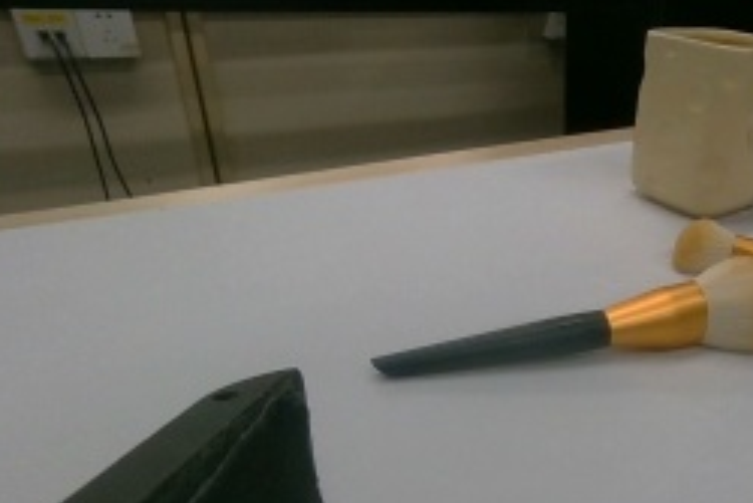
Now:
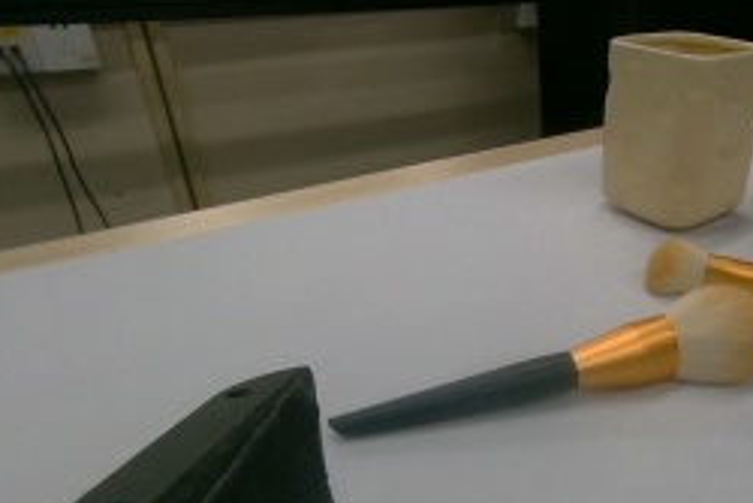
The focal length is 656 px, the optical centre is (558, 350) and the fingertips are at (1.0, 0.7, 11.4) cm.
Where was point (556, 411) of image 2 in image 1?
[587, 366]
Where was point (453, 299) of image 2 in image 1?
[485, 266]
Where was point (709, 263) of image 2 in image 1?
[736, 244]
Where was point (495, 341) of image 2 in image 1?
[528, 303]
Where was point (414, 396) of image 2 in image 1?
[450, 343]
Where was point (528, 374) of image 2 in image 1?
[562, 329]
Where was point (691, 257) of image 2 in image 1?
[719, 237]
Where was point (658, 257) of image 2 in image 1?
[686, 237]
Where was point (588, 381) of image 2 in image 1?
[620, 338]
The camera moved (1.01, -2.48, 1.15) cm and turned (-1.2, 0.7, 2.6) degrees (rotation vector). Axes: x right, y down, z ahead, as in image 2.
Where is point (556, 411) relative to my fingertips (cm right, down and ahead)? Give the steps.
Same point in image 1: (587, 366)
Lens distortion: small
Without the rotation = (587, 366) rotated by (1.2, -0.7, -2.6) degrees = (579, 351)
Shift in y = 351 - 411 = -60 px
Pixels from centre = 351 - 350 = 1 px
Depth = (focal length * move down - pixels from centre * move ahead) / shift = (656 * (-2.48) - 1 * 1.15) / (-60) = (-1626.88 - 1.15) / (-60) = -1628.03 / (-60) = 27.1 cm
Right of the camera = (x - centre x) * depth / focal length = (556 - 558) * 27.1 / 656 = -0.1 cm
Down from the camera = (y - centre y) * depth / focal length = (411 - 350) * 27.1 / 656 = 2.5 cm
From the fingertips = (right, down, depth) - fingertips = (-0.1, 2.5, 27.1) - (1.0, 0.7, 11.4) = (-1.1, 1.8, 15.7) cm
Between the fingers? no
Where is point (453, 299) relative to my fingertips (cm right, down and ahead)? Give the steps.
Same point in image 1: (485, 266)
Lens distortion: small
Without the rotation = (485, 266) rotated by (1.2, -0.7, -2.6) degrees = (473, 255)
Shift in y = 255 - 299 = -44 px
Pixels from centre = 255 - 350 = -95 px
Depth = (focal length * move down - pixels from centre * move ahead) / shift = (656 * (-2.48) - (-95) * 1.15) / (-44) = (-1626.88 - (-109.25)) / (-44) = -1517.63 / (-44) = 34.5 cm
Right of the camera = (x - centre x) * depth / focal length = (453 - 558) * 34.5 / 656 = -5.5 cm
Down from the camera = (y - centre y) * depth / focal length = (299 - 350) * 34.5 / 656 = -2.7 cm
From the fingertips = (right, down, depth) - fingertips = (-5.5, -2.7, 34.5) - (1.0, 0.7, 11.4) = (-6.5, -3.4, 23.1) cm
Between the fingers? no
